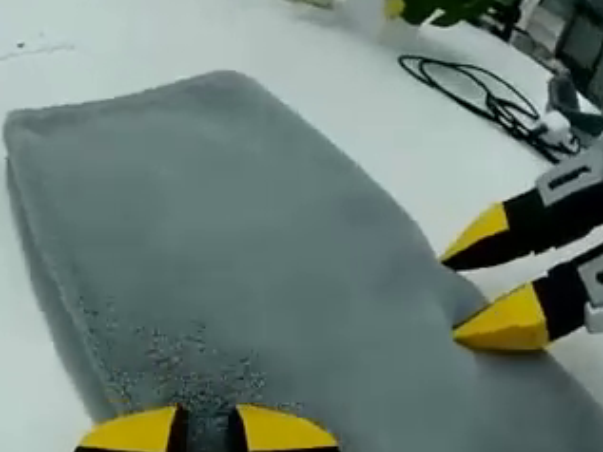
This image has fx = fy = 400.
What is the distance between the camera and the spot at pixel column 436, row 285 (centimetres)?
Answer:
19.8
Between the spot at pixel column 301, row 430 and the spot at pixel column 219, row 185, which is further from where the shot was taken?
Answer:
spot at pixel column 219, row 185
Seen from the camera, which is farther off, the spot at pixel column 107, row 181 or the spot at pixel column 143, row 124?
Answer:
spot at pixel column 143, row 124
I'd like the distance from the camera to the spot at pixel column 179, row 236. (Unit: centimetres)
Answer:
16.9
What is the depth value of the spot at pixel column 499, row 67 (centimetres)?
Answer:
82.8
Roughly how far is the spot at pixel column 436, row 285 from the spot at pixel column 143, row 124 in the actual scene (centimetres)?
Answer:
18.5
